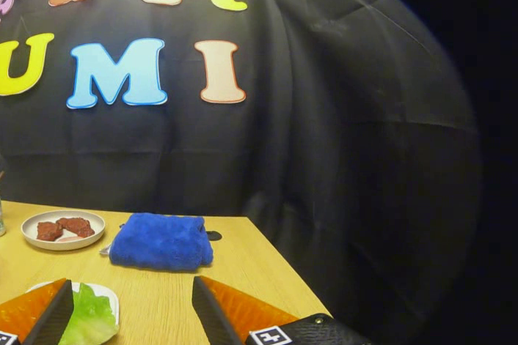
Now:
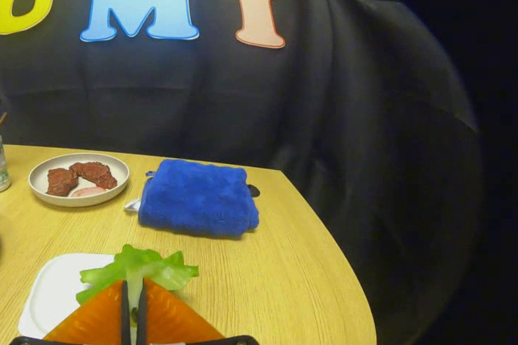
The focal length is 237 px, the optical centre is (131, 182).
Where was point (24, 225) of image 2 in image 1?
[16, 262]
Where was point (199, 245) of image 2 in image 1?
[160, 277]
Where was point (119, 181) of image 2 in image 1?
[96, 231]
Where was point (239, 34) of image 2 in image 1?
[203, 93]
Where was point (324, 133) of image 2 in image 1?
[289, 176]
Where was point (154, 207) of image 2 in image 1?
[121, 249]
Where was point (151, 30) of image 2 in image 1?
[126, 97]
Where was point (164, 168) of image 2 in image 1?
[132, 220]
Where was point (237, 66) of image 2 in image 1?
[202, 124]
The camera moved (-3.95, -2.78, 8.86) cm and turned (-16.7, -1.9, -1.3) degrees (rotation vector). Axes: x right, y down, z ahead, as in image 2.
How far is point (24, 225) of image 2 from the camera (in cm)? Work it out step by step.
Match in image 1: (16, 262)
Lens distortion: too large to triangulate
Depth by eye ≈ 34.9 cm
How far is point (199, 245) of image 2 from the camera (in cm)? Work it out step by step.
Match in image 1: (160, 277)
Lens distortion: too large to triangulate
Depth by eye ≈ 32.1 cm
